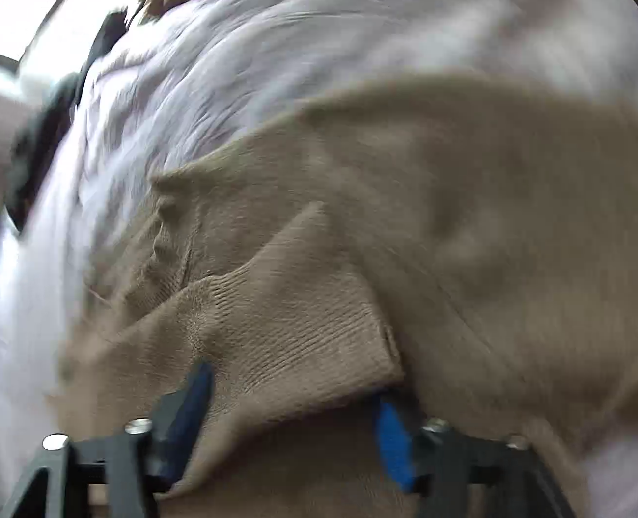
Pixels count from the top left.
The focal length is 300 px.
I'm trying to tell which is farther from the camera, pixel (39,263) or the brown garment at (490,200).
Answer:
pixel (39,263)
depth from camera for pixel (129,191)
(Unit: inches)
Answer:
8.1 in
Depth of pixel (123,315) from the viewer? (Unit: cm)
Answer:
17.1 cm
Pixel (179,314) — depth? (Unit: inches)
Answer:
5.7 in
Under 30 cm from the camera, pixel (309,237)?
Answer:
yep
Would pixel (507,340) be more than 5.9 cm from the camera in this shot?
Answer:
yep
